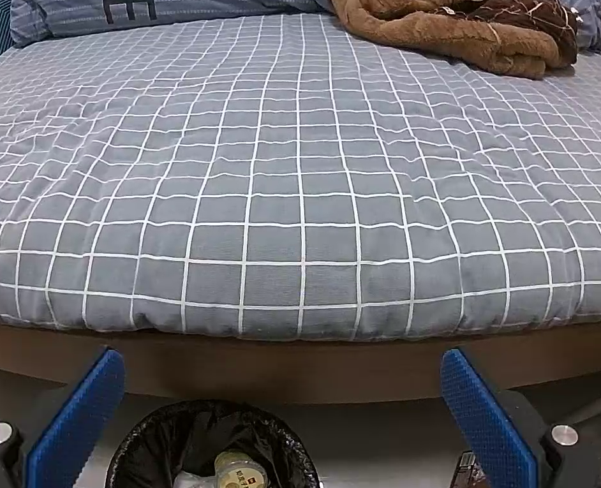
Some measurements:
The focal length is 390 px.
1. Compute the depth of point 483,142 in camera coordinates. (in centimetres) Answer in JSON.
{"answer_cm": 47.6}
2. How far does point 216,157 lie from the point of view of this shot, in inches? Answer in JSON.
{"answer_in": 17.2}
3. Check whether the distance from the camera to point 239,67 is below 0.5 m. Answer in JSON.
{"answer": false}
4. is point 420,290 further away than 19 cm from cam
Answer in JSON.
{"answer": true}
